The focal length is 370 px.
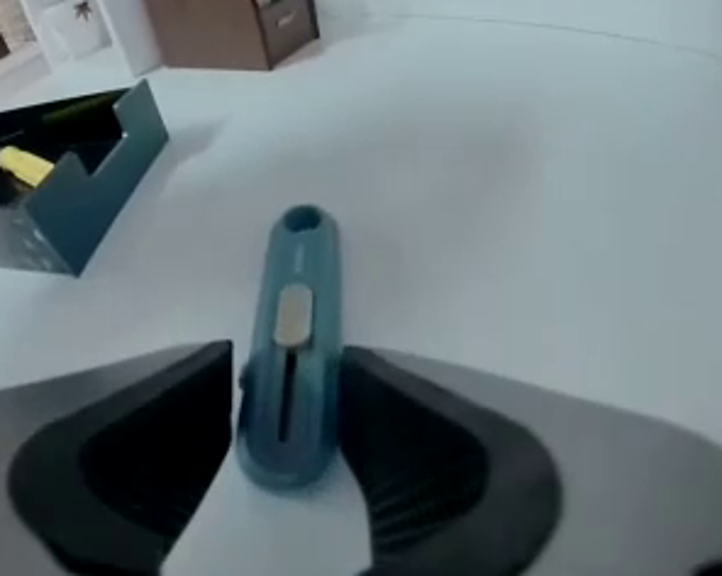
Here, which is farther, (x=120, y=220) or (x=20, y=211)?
(x=120, y=220)

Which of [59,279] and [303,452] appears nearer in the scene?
[303,452]

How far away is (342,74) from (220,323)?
23.2 cm

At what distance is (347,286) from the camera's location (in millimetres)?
152

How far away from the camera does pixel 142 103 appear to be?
18.8 cm

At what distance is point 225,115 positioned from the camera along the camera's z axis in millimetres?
243

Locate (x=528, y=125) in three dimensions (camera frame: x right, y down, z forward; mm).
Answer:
(106, -92, 207)

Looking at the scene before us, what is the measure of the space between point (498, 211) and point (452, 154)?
4.7 centimetres

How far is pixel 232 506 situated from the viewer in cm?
10.7

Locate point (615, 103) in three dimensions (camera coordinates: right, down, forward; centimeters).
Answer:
(18.1, -11.1, 21.5)

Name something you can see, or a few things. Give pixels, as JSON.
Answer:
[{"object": "blue utility knife", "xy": [286, 342]}]

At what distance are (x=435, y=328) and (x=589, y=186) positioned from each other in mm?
114

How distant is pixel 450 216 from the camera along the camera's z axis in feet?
0.559

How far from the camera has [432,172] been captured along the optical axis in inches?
7.45

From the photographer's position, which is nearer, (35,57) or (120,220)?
(120,220)

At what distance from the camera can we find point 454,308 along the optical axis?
14.4 cm

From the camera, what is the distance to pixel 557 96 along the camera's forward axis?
225 millimetres

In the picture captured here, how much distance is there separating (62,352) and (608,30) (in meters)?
0.493
